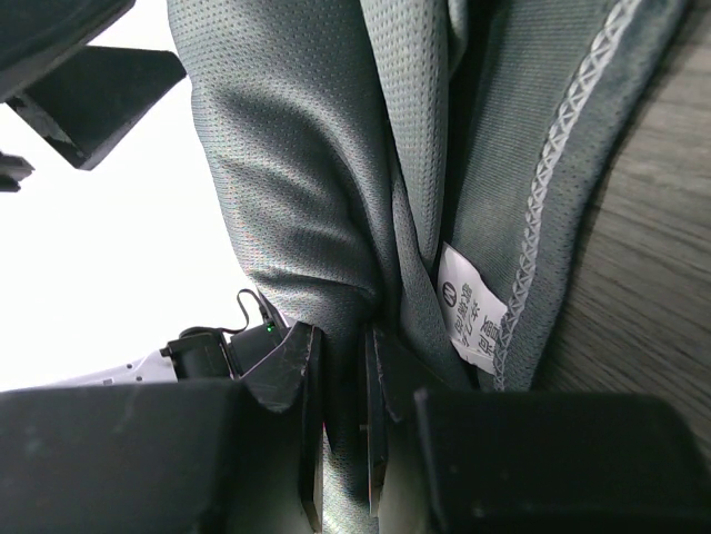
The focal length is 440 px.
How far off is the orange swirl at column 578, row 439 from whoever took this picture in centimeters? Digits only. not in this picture
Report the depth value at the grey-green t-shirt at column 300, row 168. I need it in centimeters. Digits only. 10.7
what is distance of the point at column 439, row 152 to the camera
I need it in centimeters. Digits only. 9.5
